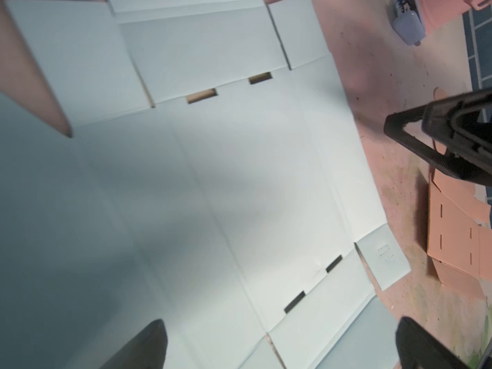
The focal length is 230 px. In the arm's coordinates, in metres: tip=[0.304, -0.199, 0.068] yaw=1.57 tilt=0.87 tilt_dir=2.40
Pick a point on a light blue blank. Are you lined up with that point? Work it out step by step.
Light blue blank: at (69, 32)
Spot straight below the gripper: (214, 296)
Gap right in the image ~ -0.076 m
Gap up in the image ~ 0.125 m
Image right, in the arm's axes = (cos(yaw), sin(yaw)) = (cos(1.57), sin(1.57)) = (0.001, 1.000)
Image up, in the arm's axes = (-sin(yaw), cos(yaw)) = (-1.000, 0.001)
Move = gap right * image right + gap up * image up = -0.076 * (0.001, 1.000) + 0.125 * (-1.000, 0.001) = (-0.125, -0.076) m
Goal = tip + move = (0.304, -0.199) + (-0.125, -0.076) = (0.179, -0.275) m
Distance to move = sqrt((-0.125)**2 + (-0.076)**2) = 0.146 m
Lined up (within 0.02 m)? 0.146 >= 0.02, so no
